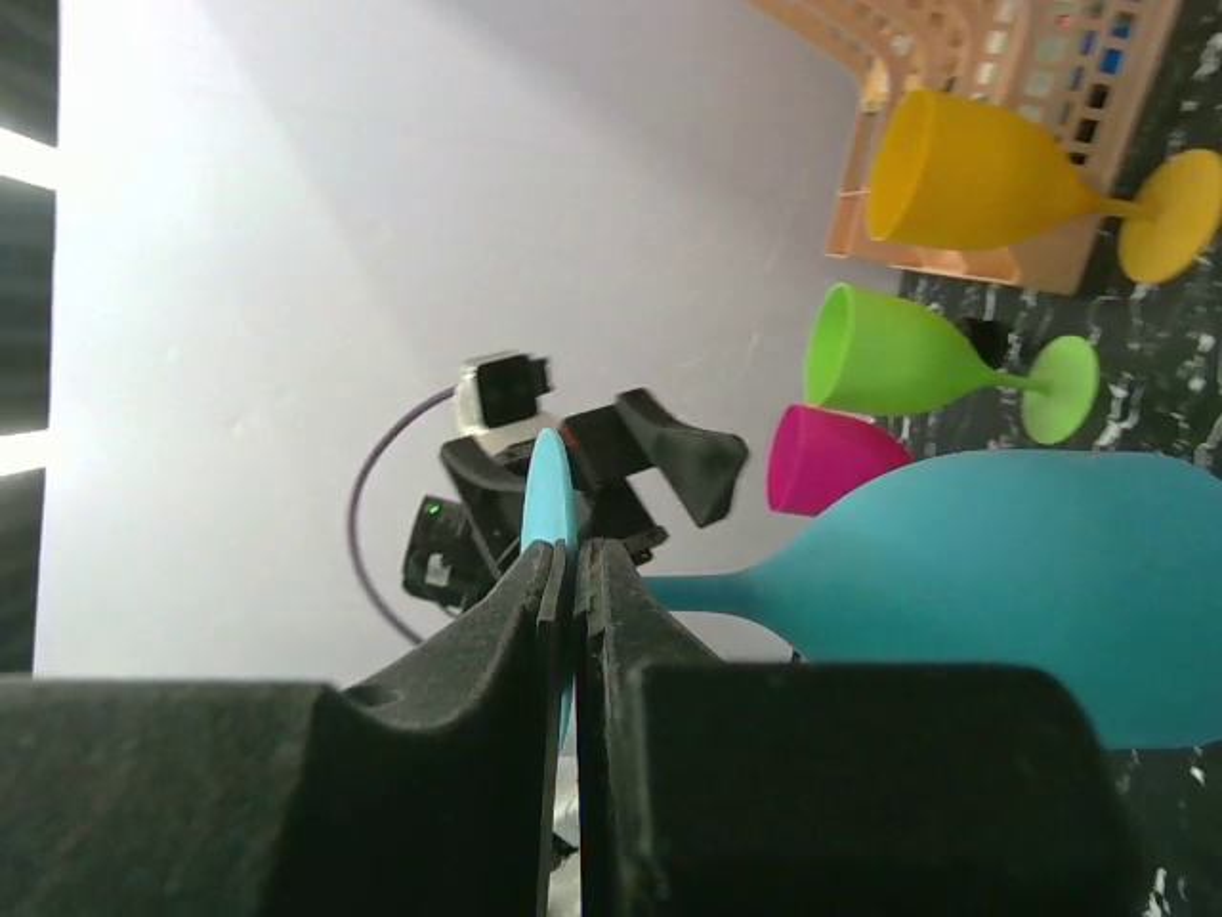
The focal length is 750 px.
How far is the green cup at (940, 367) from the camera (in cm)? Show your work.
Physical size: about 18.3 cm
Endpoints: (810, 341), (1095, 398)
Size in pixels = sqrt((1095 - 810)^2 + (398 - 341)^2) = 291 px
Distance from the camera = focal length * physical size / size in pixels = 750 * 18.3 / 291 = 47.2 cm
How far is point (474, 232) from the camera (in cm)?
83.6
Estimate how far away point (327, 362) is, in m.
0.853
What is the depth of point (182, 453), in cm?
86.3
